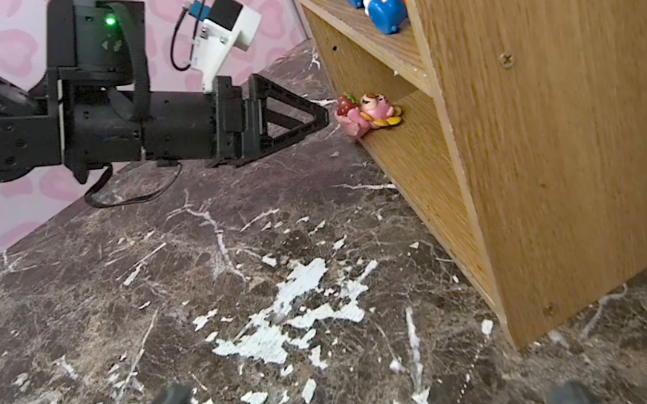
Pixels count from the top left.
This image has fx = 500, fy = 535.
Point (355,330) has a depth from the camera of three hundred sixty-five millimetres.
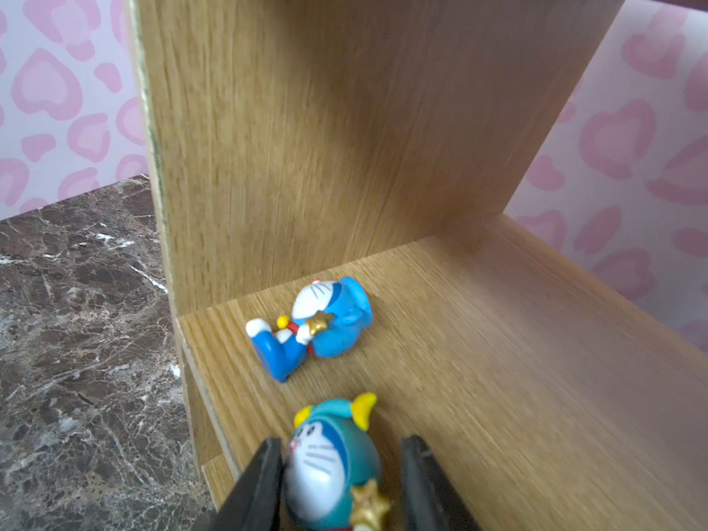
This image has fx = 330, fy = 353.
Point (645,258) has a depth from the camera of three hundred fifty-six millimetres.
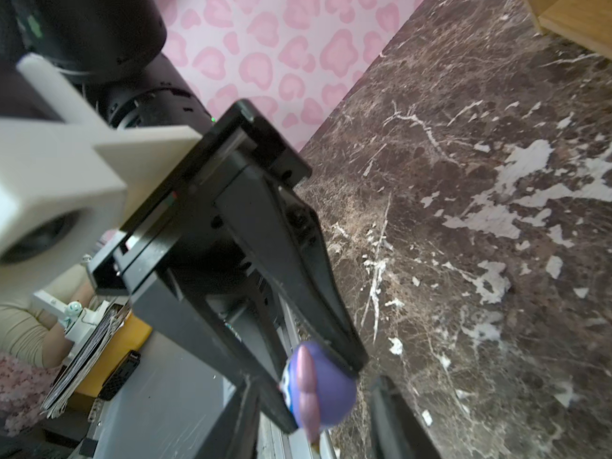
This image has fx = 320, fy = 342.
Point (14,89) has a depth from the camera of sixty-five millimetres.
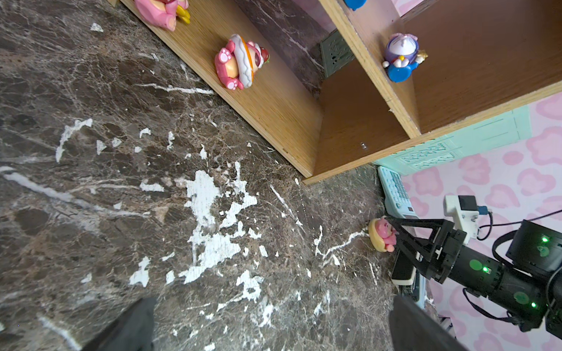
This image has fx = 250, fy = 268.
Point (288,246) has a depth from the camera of three hundred twenty-seven millimetres.
